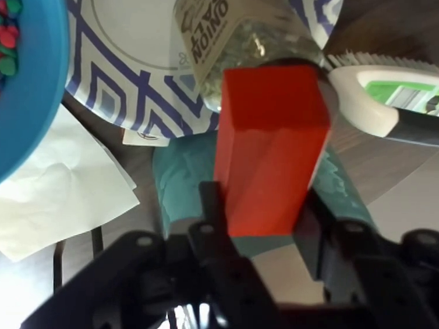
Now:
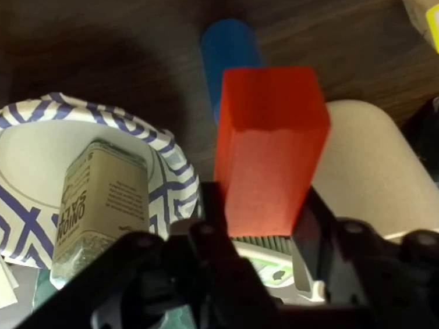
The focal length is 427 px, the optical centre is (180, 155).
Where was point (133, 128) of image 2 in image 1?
out of view
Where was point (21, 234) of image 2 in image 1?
[138, 100]
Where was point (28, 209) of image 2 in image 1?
[137, 73]
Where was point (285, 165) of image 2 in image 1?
moved
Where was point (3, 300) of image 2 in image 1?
[124, 203]
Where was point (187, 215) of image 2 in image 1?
[334, 18]
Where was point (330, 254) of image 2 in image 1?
on the gripper
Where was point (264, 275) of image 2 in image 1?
[415, 107]
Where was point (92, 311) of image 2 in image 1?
on the gripper
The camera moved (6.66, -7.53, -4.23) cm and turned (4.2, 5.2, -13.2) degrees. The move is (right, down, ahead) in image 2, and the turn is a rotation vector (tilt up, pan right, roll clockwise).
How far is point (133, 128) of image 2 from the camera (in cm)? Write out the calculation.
Same point in image 1: out of view, so can't triangulate
Depth ≈ 21.6 cm
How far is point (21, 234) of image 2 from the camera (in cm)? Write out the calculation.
Same point in image 1: (138, 100)
Lens distortion: small
Corrected for the turn = (138, 100) rotated by (-4.2, -5.2, 13.2) degrees = (109, 118)
Parallax in y = 118 - 234 = -116 px
Pixels from centre = 118 - 155 = -37 px
Depth = (focal length * move down - pixels from centre * move ahead) / parallax = (427 * (-7.53) - (-37) * (-4.23)) / (-116) = (-3215.31 - 156.51) / (-116) = -3371.82 / (-116) = 29.1 cm
